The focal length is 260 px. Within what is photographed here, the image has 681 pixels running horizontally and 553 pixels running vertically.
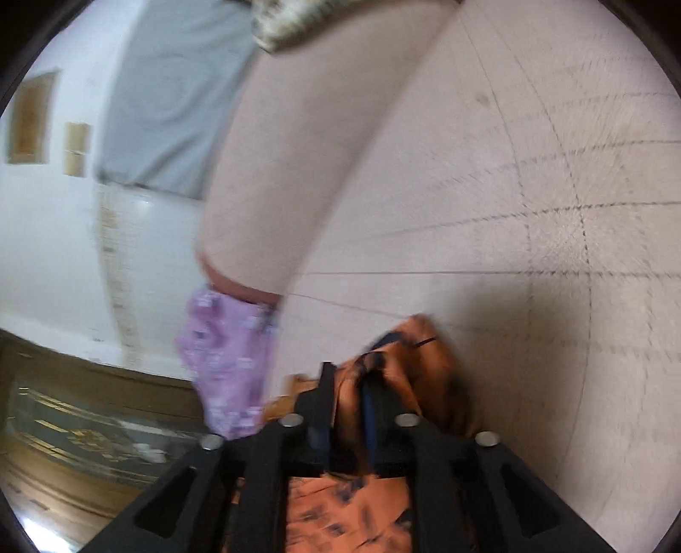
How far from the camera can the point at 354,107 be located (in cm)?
27.9

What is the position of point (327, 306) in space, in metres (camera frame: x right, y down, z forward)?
(-0.021, 0.008, 0.325)

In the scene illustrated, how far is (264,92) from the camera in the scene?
0.282 meters

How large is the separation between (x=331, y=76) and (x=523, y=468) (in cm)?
39.6

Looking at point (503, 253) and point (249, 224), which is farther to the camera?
point (249, 224)

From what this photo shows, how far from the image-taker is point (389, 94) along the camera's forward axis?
0.264 metres

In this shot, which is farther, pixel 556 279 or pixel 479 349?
pixel 479 349

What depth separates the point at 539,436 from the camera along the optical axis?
93mm

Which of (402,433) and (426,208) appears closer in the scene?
(402,433)

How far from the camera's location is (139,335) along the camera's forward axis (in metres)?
0.933

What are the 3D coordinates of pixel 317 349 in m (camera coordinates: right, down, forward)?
(-0.034, 0.064, 0.327)

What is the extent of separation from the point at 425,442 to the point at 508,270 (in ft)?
0.382

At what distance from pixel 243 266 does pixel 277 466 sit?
441 millimetres

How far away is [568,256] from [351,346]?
0.683 feet

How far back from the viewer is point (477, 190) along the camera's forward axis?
0.159 meters

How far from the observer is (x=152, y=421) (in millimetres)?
896

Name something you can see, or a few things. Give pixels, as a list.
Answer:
- wooden cabinet (85,426)
- white wall (51,238)

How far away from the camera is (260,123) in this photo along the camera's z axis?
0.308 m
